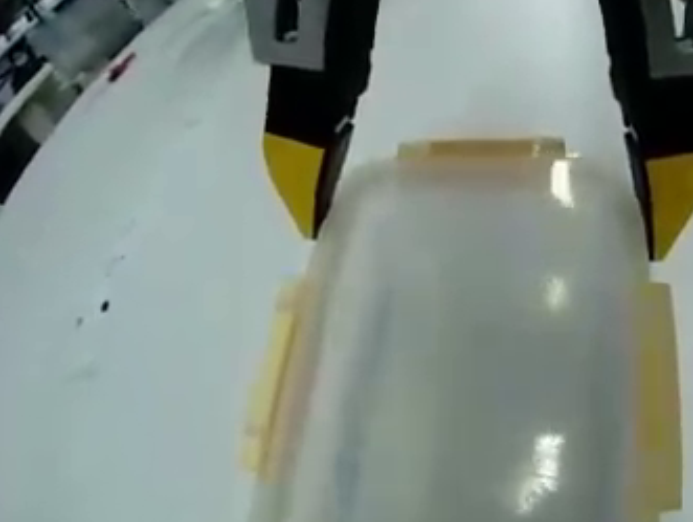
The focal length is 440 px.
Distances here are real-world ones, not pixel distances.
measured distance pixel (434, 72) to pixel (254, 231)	182 mm
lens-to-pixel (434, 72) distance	325 mm
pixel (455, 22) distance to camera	372 mm
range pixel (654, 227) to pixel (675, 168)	21 mm
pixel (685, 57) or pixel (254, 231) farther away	Pixel (254, 231)
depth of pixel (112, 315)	305 mm
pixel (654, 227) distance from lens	109 mm
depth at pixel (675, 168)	95 mm
